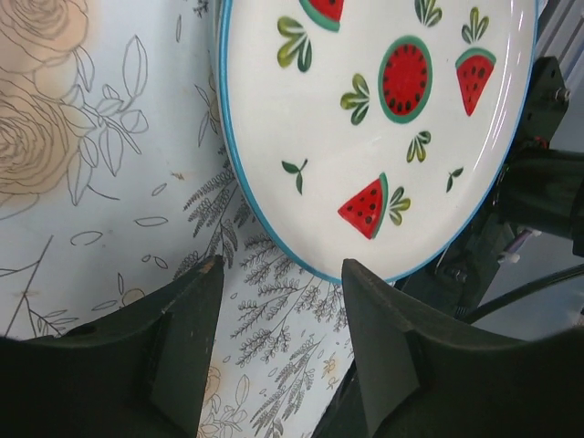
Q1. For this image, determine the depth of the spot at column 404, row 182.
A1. approx. 20.4 centimeters

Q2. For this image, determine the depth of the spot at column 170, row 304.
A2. approx. 9.3 centimeters

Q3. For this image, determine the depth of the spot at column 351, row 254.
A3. approx. 19.2 centimeters

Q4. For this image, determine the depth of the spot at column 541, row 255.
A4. approx. 41.1 centimeters

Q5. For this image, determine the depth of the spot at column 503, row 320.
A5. approx. 40.4 centimeters

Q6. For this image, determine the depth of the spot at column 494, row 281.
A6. approx. 35.6 centimeters

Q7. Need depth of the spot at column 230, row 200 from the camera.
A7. approx. 16.5 centimeters

